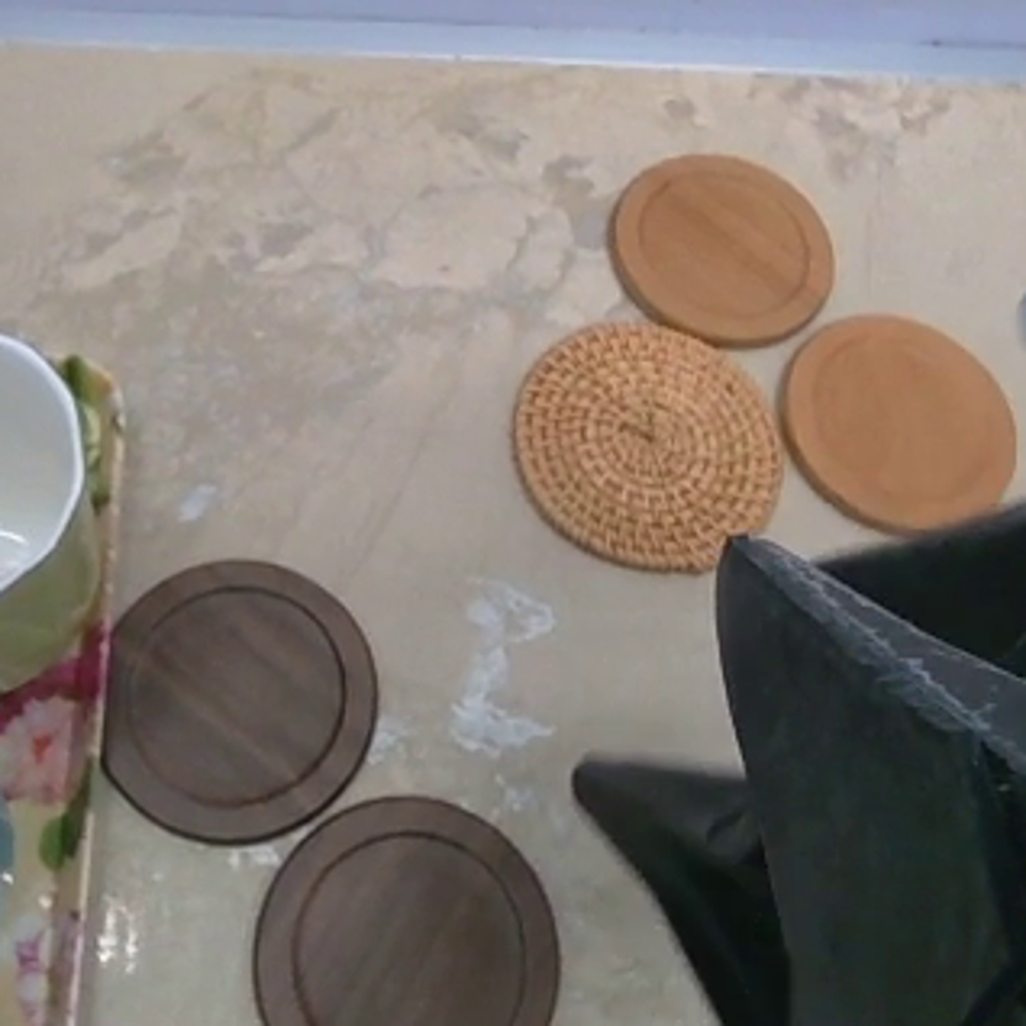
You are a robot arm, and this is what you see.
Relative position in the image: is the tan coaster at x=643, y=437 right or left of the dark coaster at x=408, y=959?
right
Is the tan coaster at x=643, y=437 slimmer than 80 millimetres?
no
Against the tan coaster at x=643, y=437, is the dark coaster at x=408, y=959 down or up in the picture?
down
